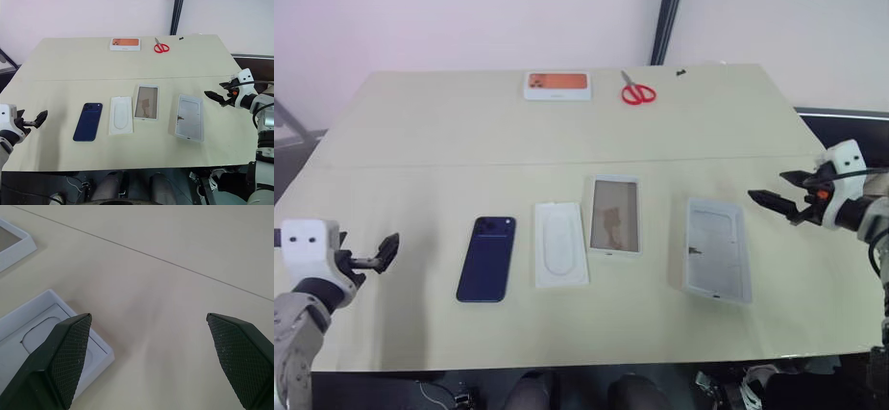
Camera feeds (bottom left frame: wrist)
Note to self: check how much farther the white box seen at [16, 244] is from the camera than the point at [84, 316]. Use millimetres. No need to be exact.
Answer: 165 millimeters
What's the camera's distance to the point at [77, 332], in millimetres? No need to be exact.
Answer: 80 millimeters
I want to know how far the white box seen at [16, 244] is from the point at [84, 316]. Use millimetres. No need to be exact.
Answer: 250 millimeters
How much distance separates the camera from the point at [60, 372], in millimetres? No need to be exact.
Answer: 62 millimeters
Order the point at [86, 380] and the point at [63, 337] by distance to the camera: which is closest?
Answer: The point at [63, 337]
Depth estimate for the point at [89, 382], please. Use millimetres. No need to be exact.
Answer: 152 millimeters
What's the camera depth reading for the point at [151, 300], in millimetres? No need to be exact.
Answer: 211 millimeters
